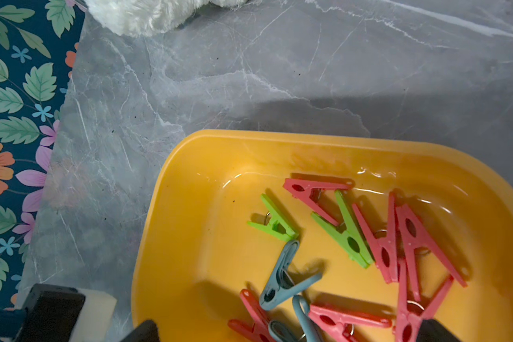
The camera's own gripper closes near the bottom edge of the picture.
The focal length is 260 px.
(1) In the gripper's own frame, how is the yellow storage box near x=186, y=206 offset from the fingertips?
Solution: Left: 3.5 in, down: 1.5 in, forward: 5.7 in.
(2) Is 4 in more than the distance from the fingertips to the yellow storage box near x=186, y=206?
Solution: No.
